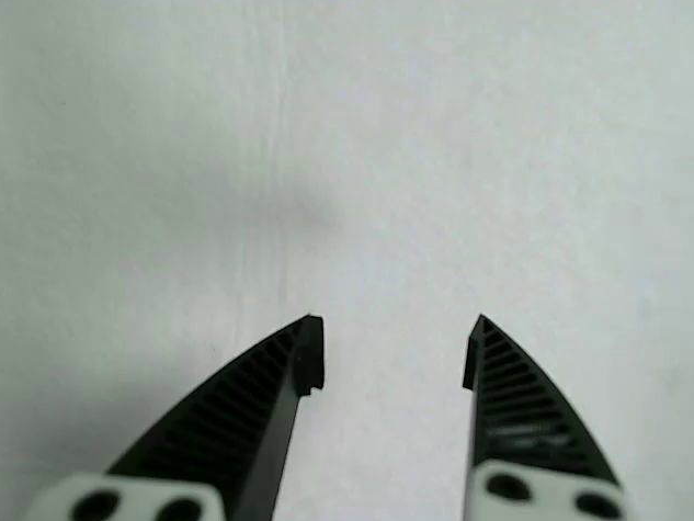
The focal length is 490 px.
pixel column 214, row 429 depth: 8.8 centimeters
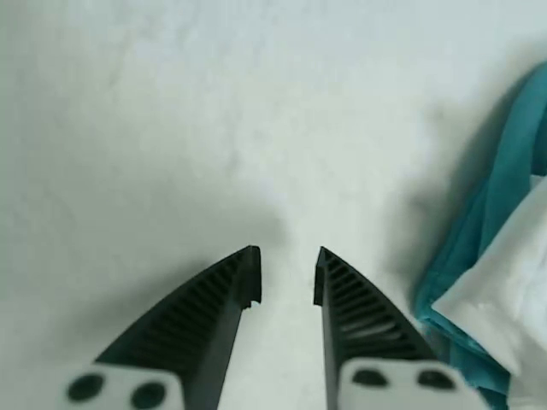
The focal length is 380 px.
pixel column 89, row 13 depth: 12.2 centimeters
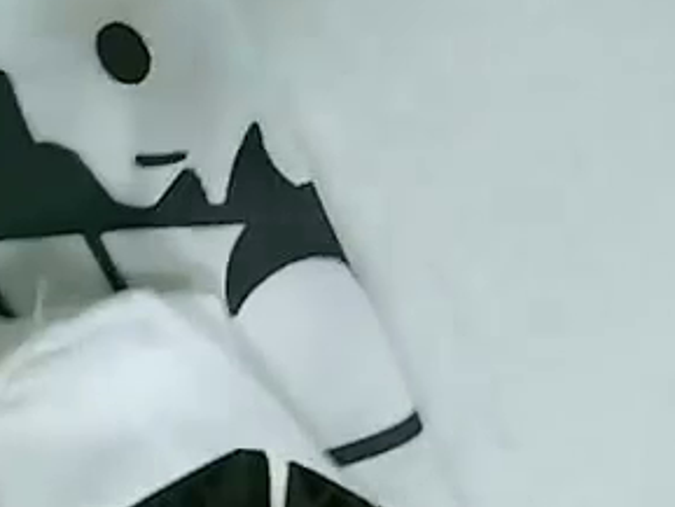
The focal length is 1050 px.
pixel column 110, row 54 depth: 17.8 centimeters
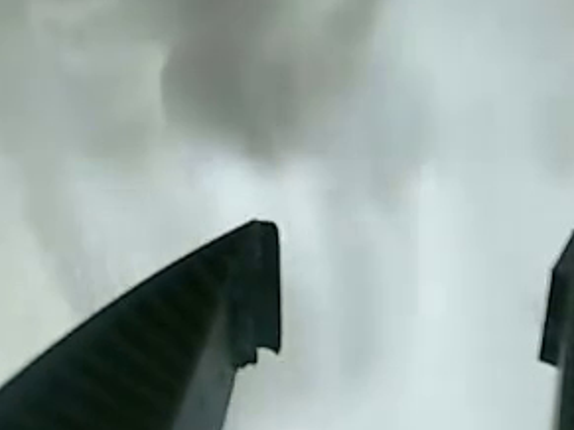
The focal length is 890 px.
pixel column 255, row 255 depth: 12.6 centimeters
